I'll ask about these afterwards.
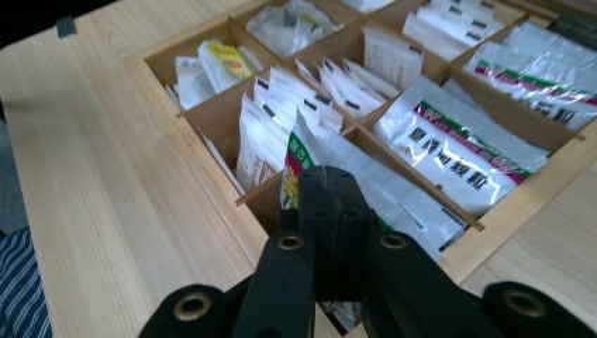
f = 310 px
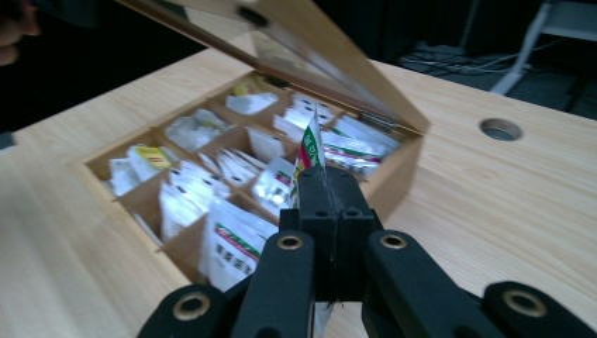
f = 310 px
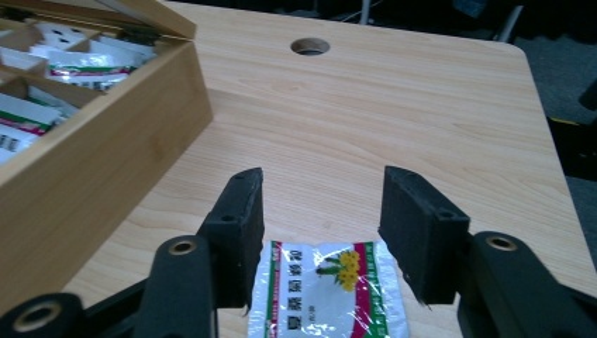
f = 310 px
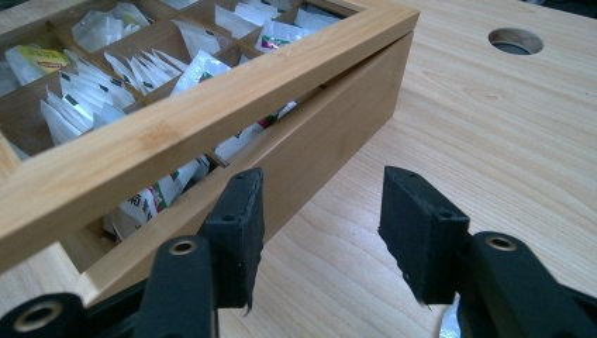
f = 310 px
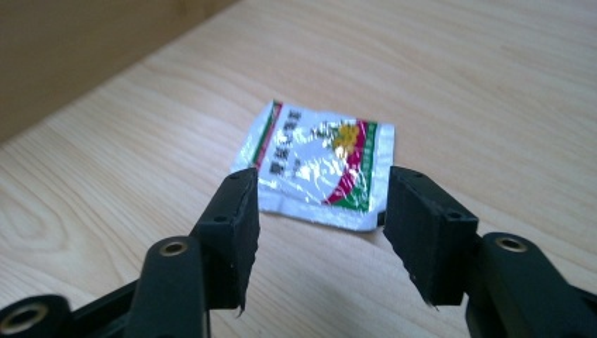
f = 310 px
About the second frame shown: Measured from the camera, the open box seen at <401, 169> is 0.262m away.
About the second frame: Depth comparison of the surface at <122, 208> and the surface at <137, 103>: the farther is the surface at <137, 103>.
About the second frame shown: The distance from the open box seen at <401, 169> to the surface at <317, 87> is 0.121m.
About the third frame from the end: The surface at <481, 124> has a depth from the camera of 0.276m.
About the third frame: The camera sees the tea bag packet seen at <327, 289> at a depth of 0.169m.
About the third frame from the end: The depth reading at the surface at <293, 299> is 0.166m.
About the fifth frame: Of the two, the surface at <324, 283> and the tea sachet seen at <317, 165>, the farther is the tea sachet seen at <317, 165>.
